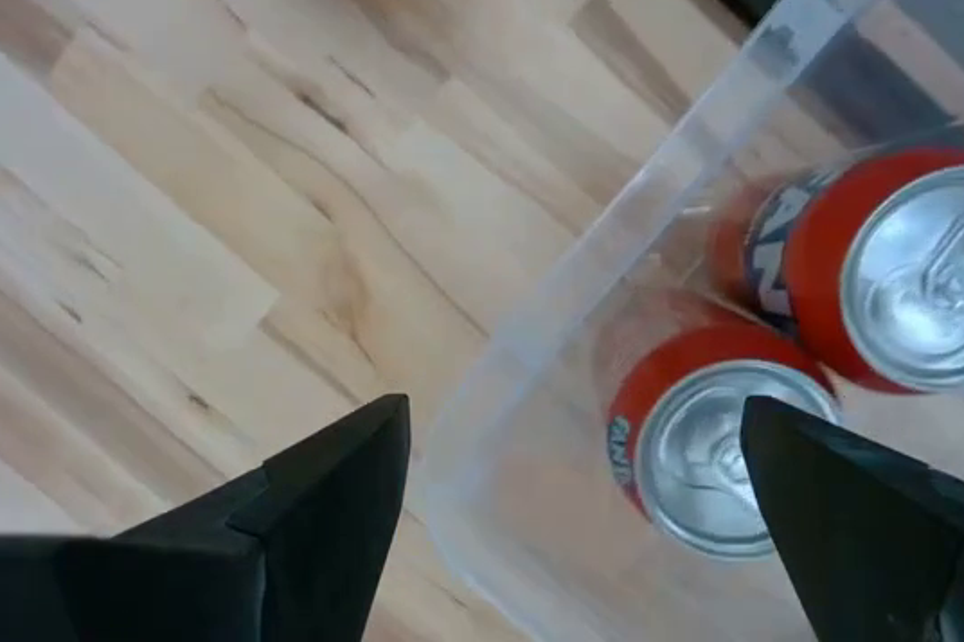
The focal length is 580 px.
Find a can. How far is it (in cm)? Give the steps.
Position in the image: (905, 256)
Edge pixels: (896, 151), (896, 391)
Size in pixels = 391 - 151 = 240 px
True size ≈ 5.9 cm
Distance = focal length × true size / size in pixels = 580 × 5.9 / 240 = 14.3 cm
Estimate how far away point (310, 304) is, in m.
0.282
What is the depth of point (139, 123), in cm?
27.4
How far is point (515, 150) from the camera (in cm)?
26.2
